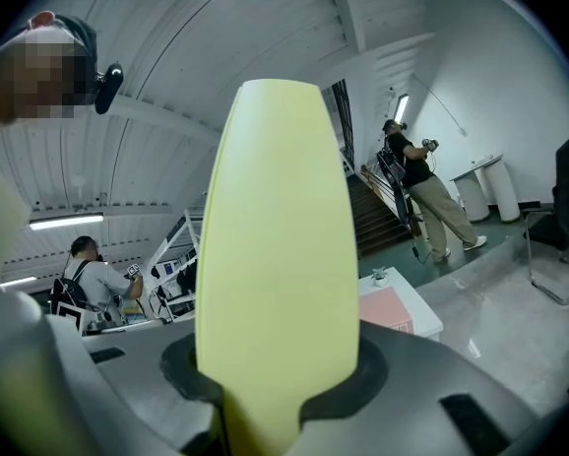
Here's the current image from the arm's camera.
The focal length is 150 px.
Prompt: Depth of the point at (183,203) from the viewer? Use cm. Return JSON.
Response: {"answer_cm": 247}

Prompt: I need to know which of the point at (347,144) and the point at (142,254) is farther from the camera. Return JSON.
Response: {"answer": "point at (347,144)"}

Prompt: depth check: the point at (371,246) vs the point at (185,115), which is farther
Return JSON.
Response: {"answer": "point at (371,246)"}

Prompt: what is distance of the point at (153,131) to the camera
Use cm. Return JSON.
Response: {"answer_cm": 112}

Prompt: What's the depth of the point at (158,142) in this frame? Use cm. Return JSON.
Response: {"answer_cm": 127}

